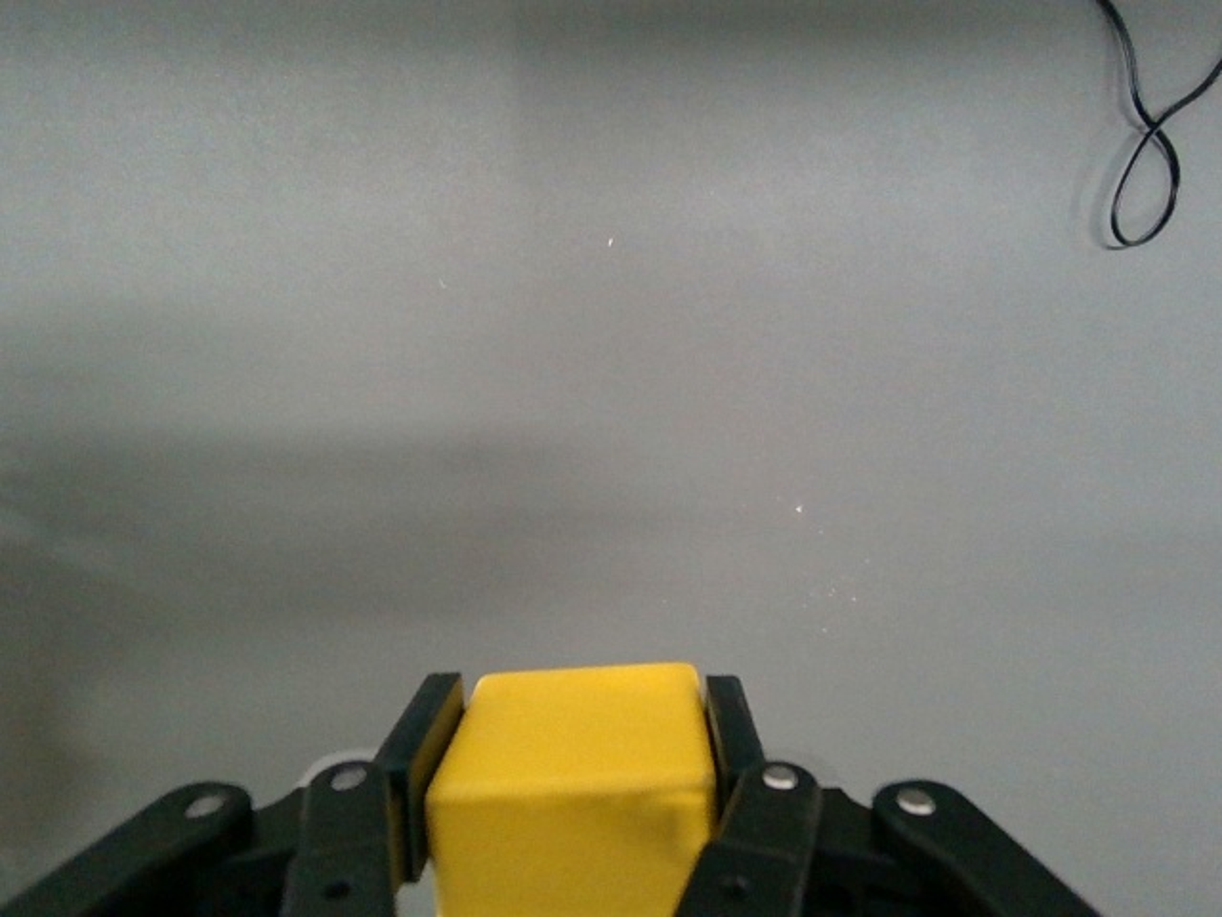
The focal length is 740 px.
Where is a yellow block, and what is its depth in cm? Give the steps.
Position in the image: (569, 803)
Endpoints: (426, 802), (713, 786)
Apparent size = sqrt((713 - 426)^2 + (802 - 786)^2) = 287 px
True size ≈ 4.8 cm
Depth = focal length * true size / apparent size = 740 * 4.8 / 287 = 12.4 cm
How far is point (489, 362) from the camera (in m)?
0.529
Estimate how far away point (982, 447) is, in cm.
52.9
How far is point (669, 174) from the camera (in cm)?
48.9
